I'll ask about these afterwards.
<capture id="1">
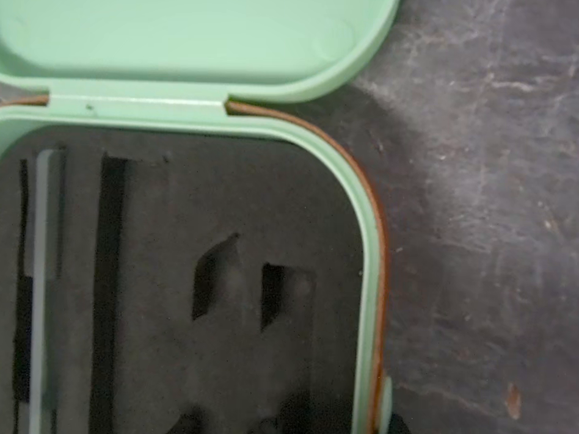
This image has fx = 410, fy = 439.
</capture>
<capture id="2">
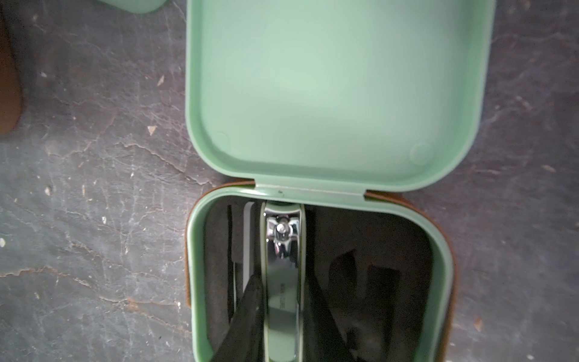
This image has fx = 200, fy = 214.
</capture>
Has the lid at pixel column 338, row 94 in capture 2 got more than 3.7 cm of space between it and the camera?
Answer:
yes
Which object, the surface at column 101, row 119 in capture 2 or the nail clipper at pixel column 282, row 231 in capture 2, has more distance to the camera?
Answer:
surface at column 101, row 119 in capture 2
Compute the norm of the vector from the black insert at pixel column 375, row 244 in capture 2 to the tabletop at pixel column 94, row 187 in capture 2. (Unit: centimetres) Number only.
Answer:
16.6
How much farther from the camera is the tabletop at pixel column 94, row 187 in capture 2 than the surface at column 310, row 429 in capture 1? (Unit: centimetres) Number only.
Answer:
4.0
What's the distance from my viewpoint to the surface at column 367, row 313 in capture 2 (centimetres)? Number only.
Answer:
9.6
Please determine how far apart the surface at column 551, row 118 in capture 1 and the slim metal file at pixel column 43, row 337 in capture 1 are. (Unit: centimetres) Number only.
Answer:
12.7
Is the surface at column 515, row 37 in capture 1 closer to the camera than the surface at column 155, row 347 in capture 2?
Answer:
yes
